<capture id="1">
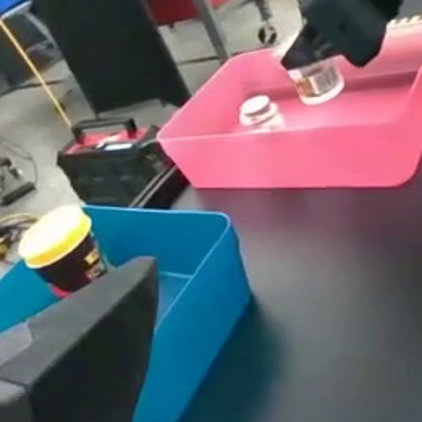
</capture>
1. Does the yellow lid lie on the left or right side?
left
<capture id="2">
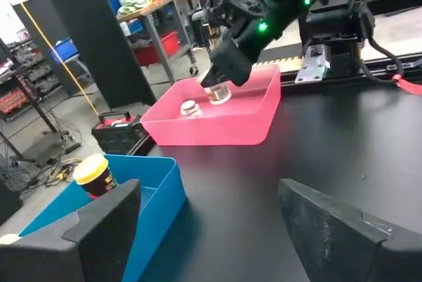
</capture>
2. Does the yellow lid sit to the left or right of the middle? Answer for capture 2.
left
